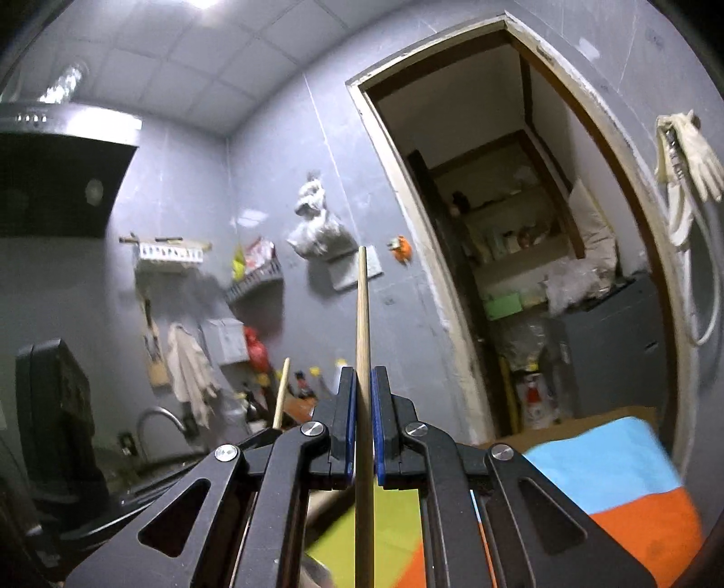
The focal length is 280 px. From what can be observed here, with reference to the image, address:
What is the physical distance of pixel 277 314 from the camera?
102.9 cm

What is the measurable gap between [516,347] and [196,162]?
2.204 metres

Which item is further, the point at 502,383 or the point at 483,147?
the point at 483,147

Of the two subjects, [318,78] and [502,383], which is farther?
[502,383]

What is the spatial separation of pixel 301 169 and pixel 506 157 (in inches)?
63.26

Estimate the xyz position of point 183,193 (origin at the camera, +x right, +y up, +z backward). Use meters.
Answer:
(-0.760, 0.470, -0.962)

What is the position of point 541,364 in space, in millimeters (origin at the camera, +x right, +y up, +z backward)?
(1086, -371, -1369)

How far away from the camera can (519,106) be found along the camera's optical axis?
1326 mm

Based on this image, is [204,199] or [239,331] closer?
[239,331]

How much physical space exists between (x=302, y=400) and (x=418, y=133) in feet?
6.045

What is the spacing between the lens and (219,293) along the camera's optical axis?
3.306 ft

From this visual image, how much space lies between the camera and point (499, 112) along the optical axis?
147.8 cm

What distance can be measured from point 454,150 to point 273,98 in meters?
1.339

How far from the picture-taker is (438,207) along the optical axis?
1516 millimetres

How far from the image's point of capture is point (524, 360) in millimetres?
1642

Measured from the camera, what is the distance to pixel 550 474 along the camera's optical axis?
10.56 inches

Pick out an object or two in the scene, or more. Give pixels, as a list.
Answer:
- black range hood (54, 180)

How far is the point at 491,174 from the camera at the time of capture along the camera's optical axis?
175.5 cm
